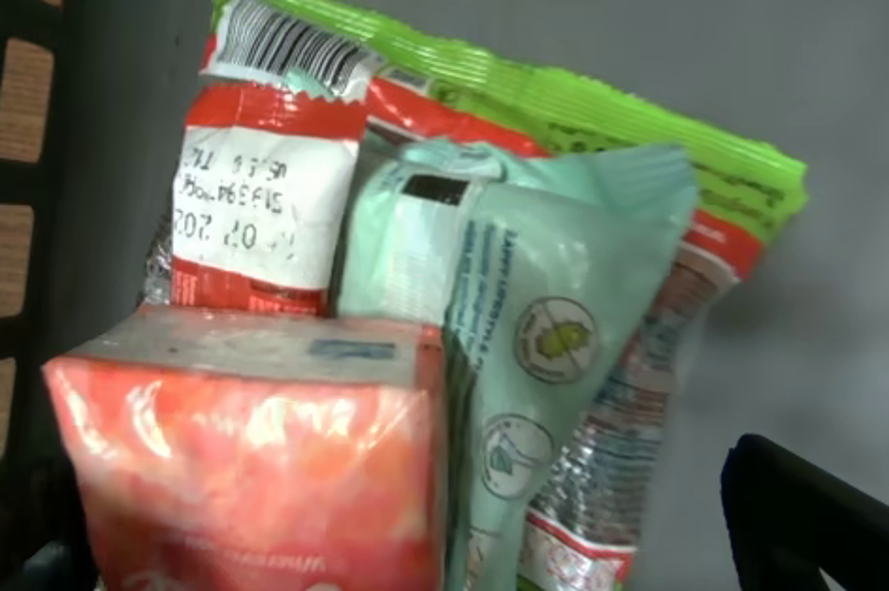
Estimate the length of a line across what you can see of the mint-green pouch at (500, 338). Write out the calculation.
True size ≈ 4.4 cm
Edge pixels: (346, 263), (600, 387)
Size in pixels = √((600 − 346)² + (387 − 263)²) = 283 px
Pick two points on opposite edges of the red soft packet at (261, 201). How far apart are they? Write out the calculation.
True size ≈ 2.9 cm
Edge pixels: (173, 185), (342, 217)
Size in pixels = √((342 − 173)² + (217 − 185)²) = 172 px
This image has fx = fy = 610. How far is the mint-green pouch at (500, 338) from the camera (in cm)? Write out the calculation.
Depth = focal length × true size / size in pixels = 610 × 4.4 / 283 = 9.5 cm
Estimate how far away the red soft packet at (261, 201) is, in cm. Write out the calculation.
Depth = focal length × true size / size in pixels = 610 × 2.9 / 172 = 10.3 cm
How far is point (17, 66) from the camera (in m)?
0.13
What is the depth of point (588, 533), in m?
0.13
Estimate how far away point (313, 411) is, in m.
0.07
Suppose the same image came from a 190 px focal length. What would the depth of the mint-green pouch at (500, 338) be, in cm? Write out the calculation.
Depth = focal length × true size / size in pixels = 190 × 4.4 / 283 = 3.0 cm
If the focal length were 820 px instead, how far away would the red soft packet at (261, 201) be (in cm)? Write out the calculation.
Depth = focal length × true size / size in pixels = 820 × 2.9 / 172 = 13.8 cm
